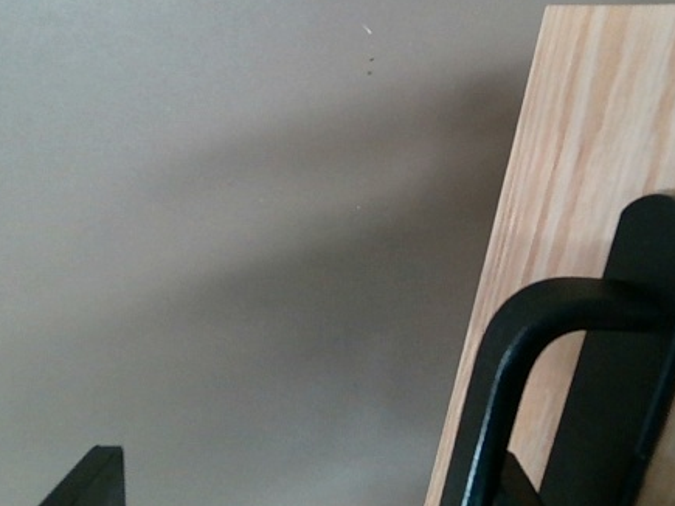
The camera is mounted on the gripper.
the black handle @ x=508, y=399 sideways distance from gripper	right 46 mm
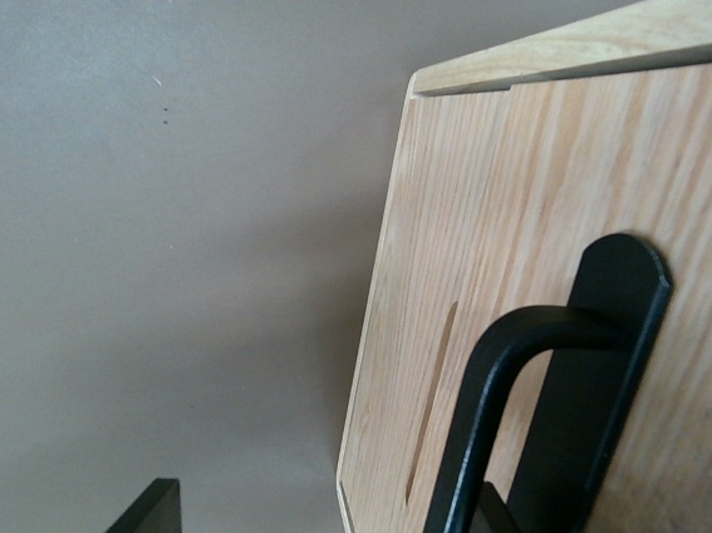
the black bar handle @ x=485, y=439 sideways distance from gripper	right 44 mm
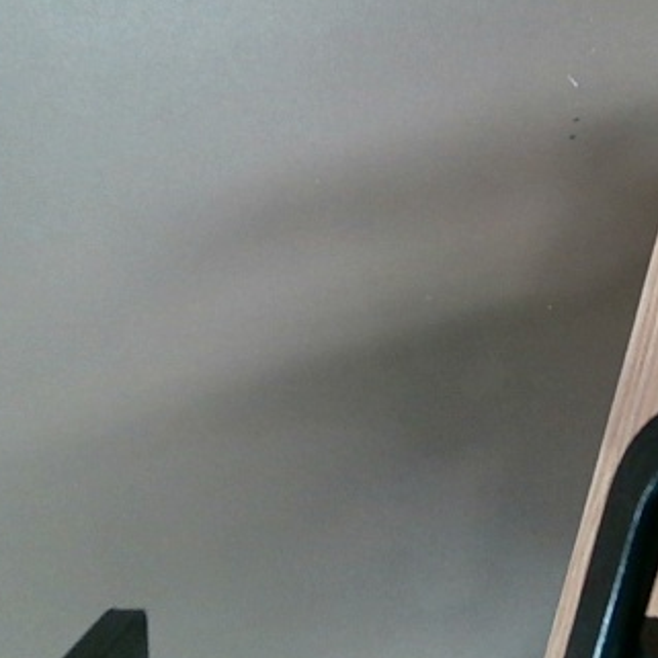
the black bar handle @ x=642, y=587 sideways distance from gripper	right 46 mm
